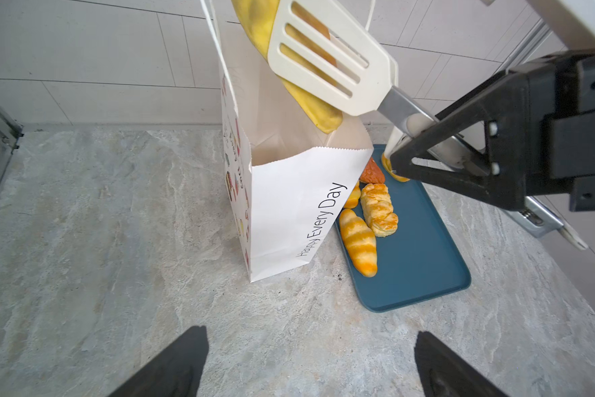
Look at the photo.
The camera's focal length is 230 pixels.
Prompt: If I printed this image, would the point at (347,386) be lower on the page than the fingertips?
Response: yes

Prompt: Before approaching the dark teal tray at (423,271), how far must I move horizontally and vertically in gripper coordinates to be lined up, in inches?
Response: right 9.2, down 9.3

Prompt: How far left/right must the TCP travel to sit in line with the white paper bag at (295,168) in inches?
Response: left 0.5

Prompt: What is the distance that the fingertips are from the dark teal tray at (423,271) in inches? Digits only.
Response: 17.7

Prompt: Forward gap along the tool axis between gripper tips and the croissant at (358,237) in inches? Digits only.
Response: 11.9

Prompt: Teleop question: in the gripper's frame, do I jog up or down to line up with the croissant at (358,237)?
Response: down

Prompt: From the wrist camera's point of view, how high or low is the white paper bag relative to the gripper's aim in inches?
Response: up 1.2

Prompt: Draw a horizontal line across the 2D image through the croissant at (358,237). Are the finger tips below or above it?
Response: below

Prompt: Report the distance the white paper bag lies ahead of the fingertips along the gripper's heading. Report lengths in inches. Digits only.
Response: 4.6

